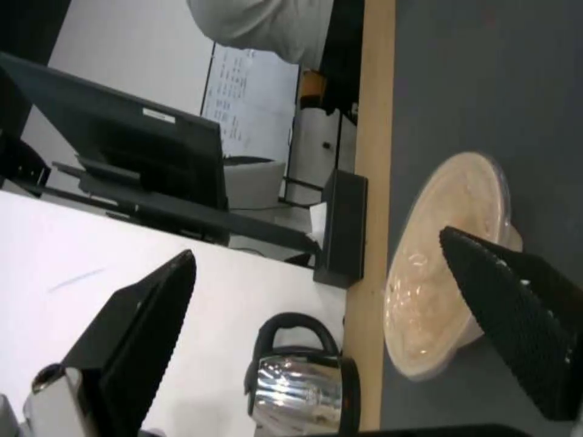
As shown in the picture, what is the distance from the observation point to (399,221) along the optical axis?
57.9 centimetres

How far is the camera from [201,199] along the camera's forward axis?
97.5 cm

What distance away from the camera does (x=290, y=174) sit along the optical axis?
3000mm

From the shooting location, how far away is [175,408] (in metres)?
0.703

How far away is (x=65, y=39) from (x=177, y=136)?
9.668 ft

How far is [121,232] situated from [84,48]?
2881 millimetres

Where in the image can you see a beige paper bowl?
(443, 267)

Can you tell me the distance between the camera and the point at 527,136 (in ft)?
1.040

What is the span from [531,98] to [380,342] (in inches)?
15.52

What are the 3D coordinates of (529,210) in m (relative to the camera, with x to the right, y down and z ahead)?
(0.243, -0.009, 0.300)

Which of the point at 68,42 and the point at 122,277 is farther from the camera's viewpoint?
the point at 68,42

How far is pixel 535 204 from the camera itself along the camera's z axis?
0.294 m

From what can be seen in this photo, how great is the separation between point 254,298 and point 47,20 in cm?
330.3

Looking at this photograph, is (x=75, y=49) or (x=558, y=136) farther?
(x=75, y=49)

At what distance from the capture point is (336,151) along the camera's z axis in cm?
312.7

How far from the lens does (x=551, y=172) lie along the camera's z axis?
0.284 metres

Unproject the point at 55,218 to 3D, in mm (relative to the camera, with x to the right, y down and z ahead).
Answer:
(-586, -9, 722)

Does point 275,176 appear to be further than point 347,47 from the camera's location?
Yes
